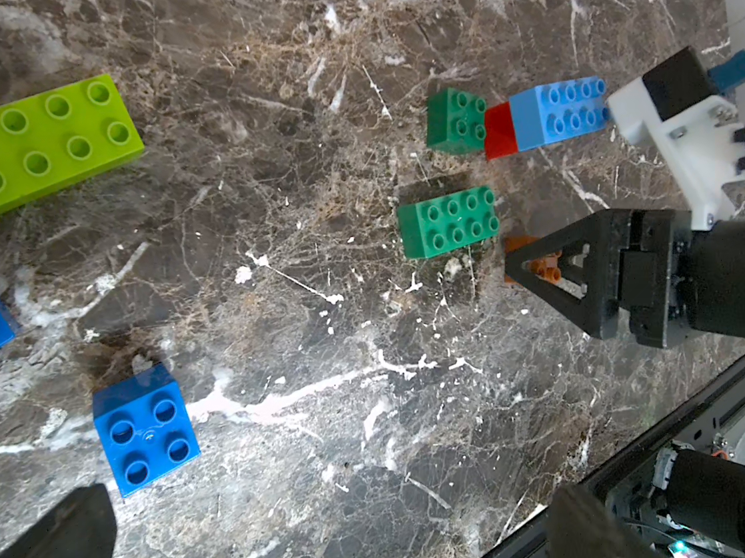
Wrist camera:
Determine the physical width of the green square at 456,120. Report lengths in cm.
3.7 cm.

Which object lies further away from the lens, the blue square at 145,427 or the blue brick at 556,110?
The blue brick.

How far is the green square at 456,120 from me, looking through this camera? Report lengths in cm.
28.1 cm.

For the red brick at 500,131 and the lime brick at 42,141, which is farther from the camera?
The red brick.

